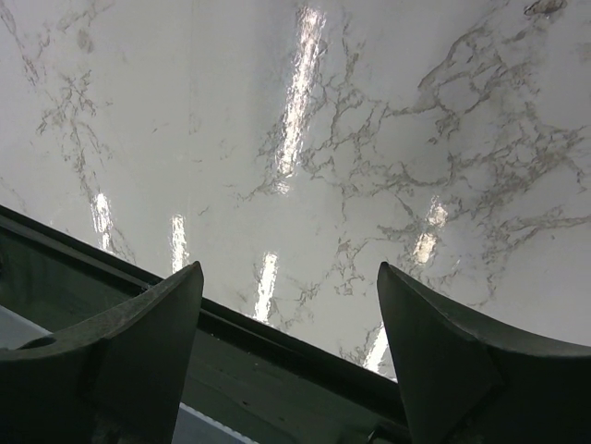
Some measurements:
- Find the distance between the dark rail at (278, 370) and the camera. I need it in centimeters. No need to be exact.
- 29 centimeters.
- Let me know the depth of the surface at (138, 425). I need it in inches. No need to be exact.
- About 4 inches from the camera.
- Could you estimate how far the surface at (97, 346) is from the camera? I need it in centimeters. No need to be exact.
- 7 centimeters from the camera.
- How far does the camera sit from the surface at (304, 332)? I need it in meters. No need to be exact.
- Its depth is about 0.27 meters.
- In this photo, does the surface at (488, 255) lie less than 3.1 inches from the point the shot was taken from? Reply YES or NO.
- NO
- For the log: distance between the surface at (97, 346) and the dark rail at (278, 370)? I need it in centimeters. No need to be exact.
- Straight line: 24 centimeters.
